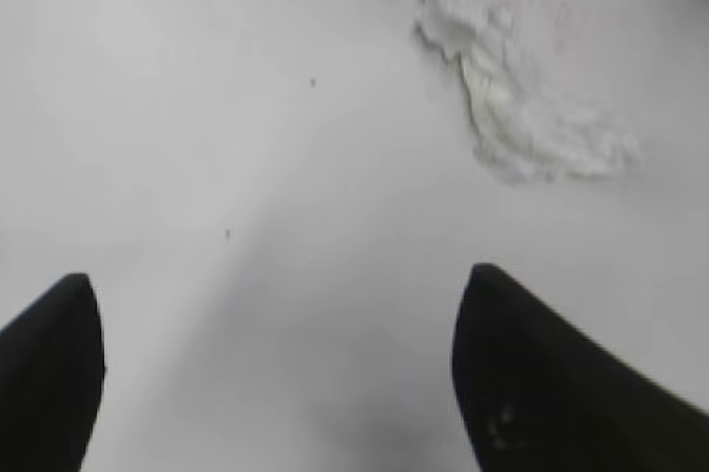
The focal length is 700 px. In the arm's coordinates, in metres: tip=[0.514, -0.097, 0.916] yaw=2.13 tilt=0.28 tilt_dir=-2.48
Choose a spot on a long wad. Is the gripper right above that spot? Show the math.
Long wad: pixel (517, 100)
Spot straight below the gripper: (287, 190)
Gap right in the picture ≈ 0.085 m
Gap up in the picture ≈ 0.033 m
Picture right, in the arm's axes = (cos(yaw), sin(yaw)) = (cos(2.13), sin(2.13)) = (-0.531, 0.848)
Picture up, in the arm's axes = (-sin(yaw), cos(yaw)) = (-0.848, -0.531)
Move = gap right × picture right + gap up × picture up = 0.085 × (-0.531, 0.848) + 0.033 × (-0.848, -0.531) = (-0.073, 0.055) m
Goal = tip + move = (0.514, -0.097) + (-0.073, 0.055) = (0.441, -0.042) m
Distance to move = √((-0.073)² + 0.055²) = 0.091 m
Lined up (within 0.02 m)? 0.091 ≥ 0.02, so no
